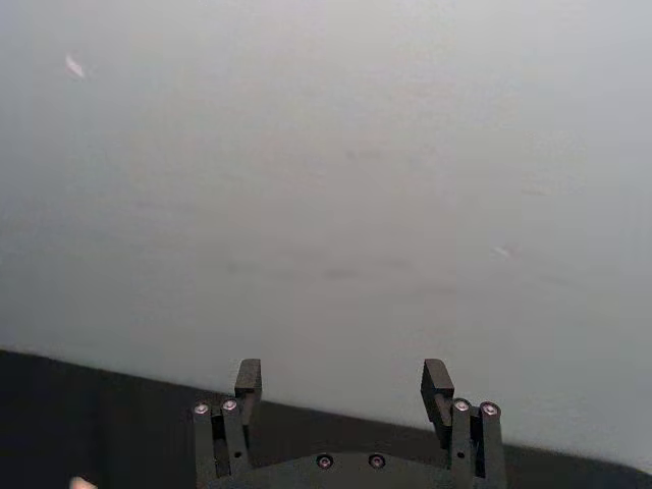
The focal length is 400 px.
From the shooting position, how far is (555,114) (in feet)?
1.097

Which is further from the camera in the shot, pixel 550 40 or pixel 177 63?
pixel 177 63

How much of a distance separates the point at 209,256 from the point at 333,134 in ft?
0.614

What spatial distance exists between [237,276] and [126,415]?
0.189m

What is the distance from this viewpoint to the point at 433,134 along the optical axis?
0.359m

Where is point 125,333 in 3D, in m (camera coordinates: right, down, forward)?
(-0.242, 0.109, 0.488)

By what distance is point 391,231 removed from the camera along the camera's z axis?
0.389 metres

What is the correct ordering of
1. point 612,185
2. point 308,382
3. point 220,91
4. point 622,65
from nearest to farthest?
point 622,65 < point 612,185 < point 220,91 < point 308,382

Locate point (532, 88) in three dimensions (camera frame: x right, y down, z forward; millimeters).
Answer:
(174, -131, 333)

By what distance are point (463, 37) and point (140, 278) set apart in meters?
0.414

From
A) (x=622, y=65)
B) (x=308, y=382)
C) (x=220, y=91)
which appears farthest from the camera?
(x=308, y=382)

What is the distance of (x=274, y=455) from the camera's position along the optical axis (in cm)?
38.5

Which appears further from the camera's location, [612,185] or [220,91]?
[220,91]

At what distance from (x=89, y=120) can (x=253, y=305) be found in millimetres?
265

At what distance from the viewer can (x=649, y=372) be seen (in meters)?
0.375

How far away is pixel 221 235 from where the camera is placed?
1.405 feet

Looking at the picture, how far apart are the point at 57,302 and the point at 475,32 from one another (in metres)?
0.548

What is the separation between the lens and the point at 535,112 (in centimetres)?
33.7

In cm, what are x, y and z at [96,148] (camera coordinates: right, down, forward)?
(-24.7, -10.5, 43.2)

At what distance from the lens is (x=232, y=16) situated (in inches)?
14.47

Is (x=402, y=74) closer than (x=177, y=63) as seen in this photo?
Yes

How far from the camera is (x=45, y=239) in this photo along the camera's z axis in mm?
477

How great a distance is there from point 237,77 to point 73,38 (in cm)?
18.2
